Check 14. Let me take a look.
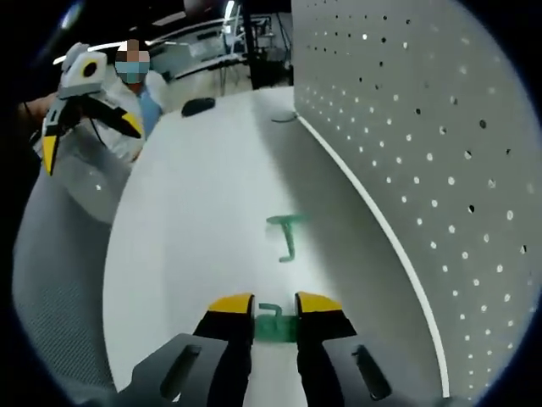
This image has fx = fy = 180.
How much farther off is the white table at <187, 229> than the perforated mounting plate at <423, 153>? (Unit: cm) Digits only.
8.9

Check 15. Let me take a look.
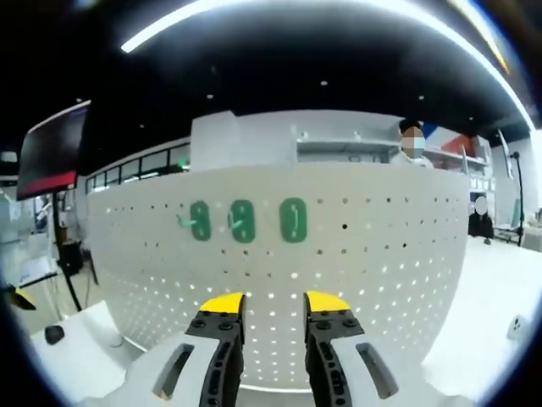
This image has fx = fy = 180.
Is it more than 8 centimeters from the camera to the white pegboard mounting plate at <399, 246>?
yes

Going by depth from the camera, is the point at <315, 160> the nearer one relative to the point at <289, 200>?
no

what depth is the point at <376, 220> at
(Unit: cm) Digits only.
16.7

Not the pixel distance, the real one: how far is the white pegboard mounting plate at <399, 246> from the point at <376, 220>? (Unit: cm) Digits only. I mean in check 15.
4.5

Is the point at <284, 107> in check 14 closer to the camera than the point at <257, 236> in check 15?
no

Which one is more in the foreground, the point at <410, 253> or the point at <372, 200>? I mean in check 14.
point at <410, 253>

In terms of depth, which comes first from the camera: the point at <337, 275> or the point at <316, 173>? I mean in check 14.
point at <337, 275>

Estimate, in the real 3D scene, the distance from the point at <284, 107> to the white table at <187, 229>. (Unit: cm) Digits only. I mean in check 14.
34.4

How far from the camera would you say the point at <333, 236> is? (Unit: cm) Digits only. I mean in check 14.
17.5

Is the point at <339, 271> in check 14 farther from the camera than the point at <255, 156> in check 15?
no

